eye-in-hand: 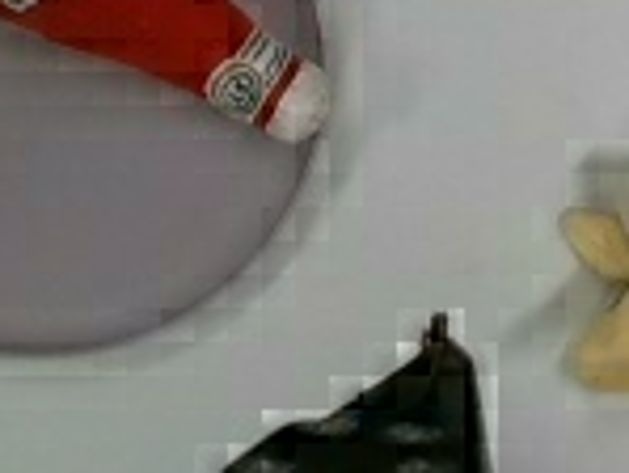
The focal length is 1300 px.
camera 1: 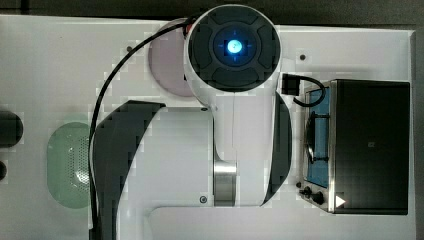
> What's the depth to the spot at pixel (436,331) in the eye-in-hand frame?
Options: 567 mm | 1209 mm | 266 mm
567 mm
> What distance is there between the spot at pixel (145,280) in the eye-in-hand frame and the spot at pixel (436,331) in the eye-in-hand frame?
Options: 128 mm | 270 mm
128 mm
